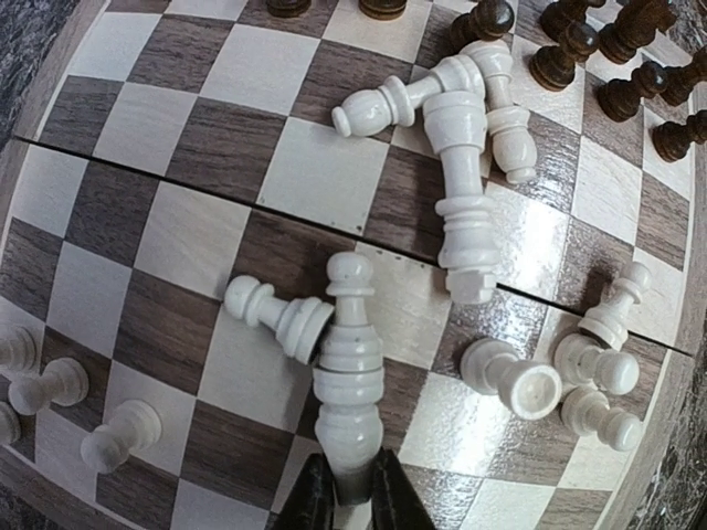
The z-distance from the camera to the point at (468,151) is 3.6 inches.
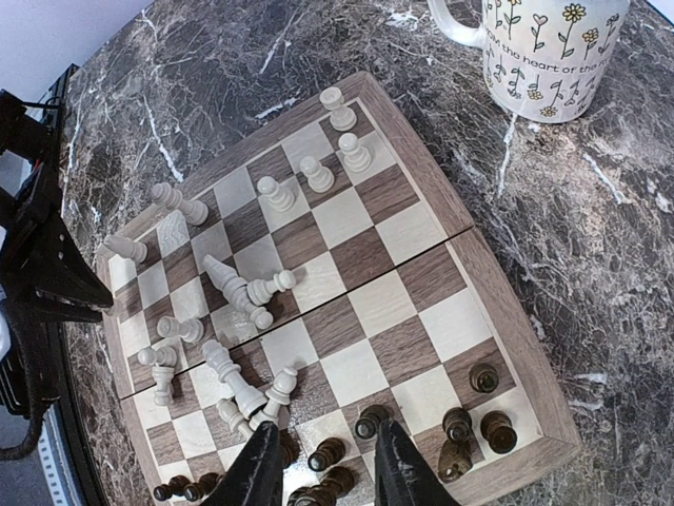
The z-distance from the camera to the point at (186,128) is 12.8 inches.
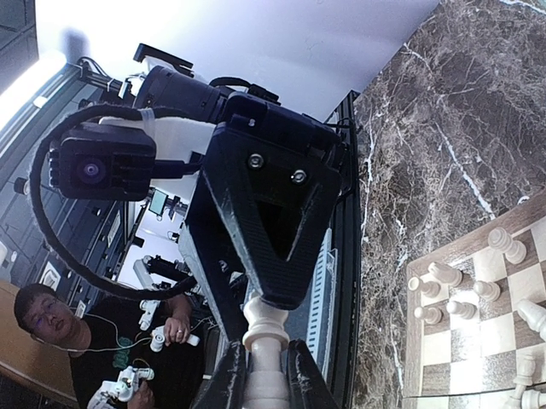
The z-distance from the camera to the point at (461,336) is 7.5 inches.
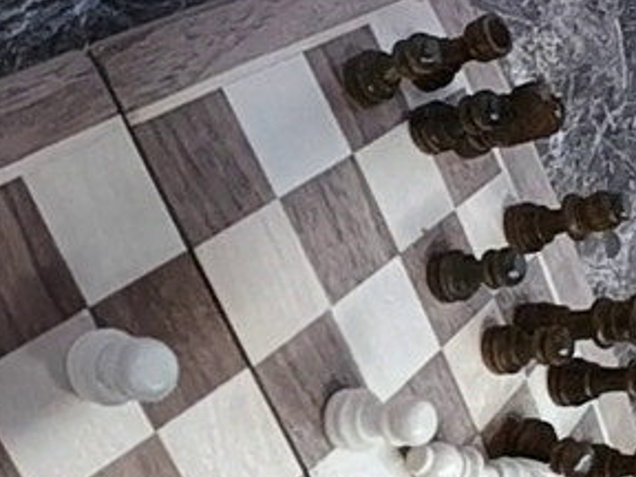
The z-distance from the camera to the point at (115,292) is 6.1 inches.
